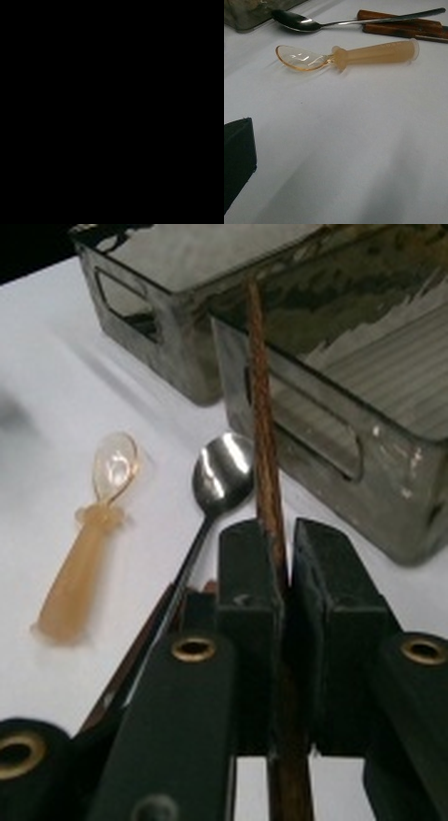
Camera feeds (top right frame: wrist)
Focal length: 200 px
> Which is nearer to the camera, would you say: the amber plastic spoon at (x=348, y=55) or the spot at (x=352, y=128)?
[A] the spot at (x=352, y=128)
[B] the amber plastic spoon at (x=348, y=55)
A
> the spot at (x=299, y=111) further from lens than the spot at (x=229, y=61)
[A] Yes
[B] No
B
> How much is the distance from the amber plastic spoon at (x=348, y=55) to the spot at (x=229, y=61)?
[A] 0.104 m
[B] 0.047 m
A
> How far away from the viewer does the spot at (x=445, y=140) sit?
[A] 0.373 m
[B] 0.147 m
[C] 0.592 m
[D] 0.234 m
B
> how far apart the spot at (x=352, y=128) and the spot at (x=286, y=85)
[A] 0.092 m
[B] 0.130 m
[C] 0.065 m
C
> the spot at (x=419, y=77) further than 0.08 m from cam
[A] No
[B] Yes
B
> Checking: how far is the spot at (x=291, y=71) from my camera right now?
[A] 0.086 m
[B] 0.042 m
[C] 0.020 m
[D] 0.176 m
D
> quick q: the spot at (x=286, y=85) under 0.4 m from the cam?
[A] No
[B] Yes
B
